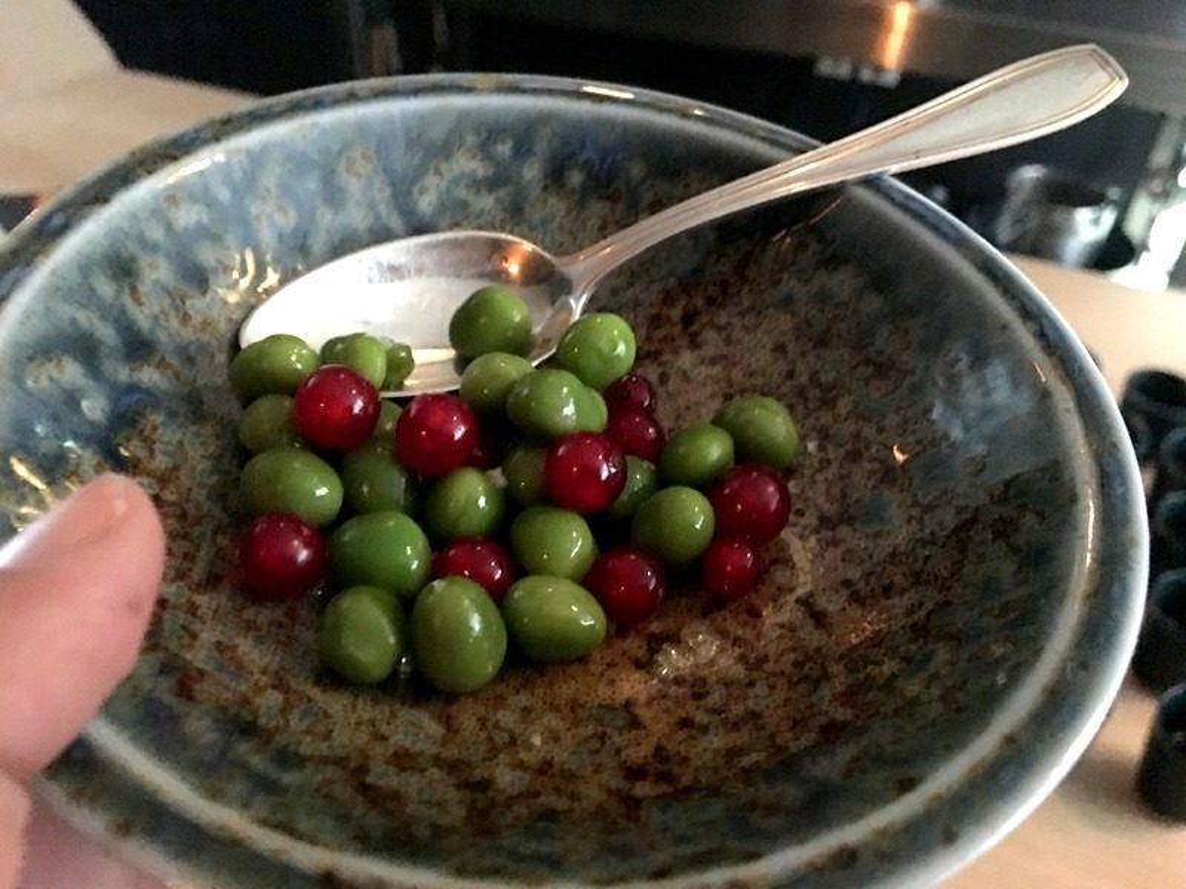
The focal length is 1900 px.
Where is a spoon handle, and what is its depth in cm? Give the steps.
Pixel: (891, 145)
Endpoints: (562, 261), (1118, 65)
Span in pixels = √((1118 − 562)² + (261 − 65)²) = 590 px
Physical span ≈ 9.0 cm
Distance = focal length × physical span / span in pixels = 1900 × 9.0 / 590 = 29.0 cm
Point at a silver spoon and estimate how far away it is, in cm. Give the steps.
Pixel: (565, 282)
Endpoints: (239, 341), (1121, 74)
Span in pixels = √((1121 − 239)² + (341 − 74)²) = 922 px
Physical span ≈ 14.1 cm
Distance = focal length × physical span / span in pixels = 1900 × 14.1 / 922 = 29.1 cm
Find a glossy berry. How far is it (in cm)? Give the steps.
Pixel: (280, 557)
Endpoints: (236, 580), (322, 537)
Span in pixels = √((322 − 236)² + (580 − 537)²) = 96 px
Physical span ≈ 1.2 cm
Distance = focal length × physical span / span in pixels = 1900 × 1.2 / 96 = 23.8 cm
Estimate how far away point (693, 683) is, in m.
0.244
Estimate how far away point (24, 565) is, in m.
0.191
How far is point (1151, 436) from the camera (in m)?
0.304
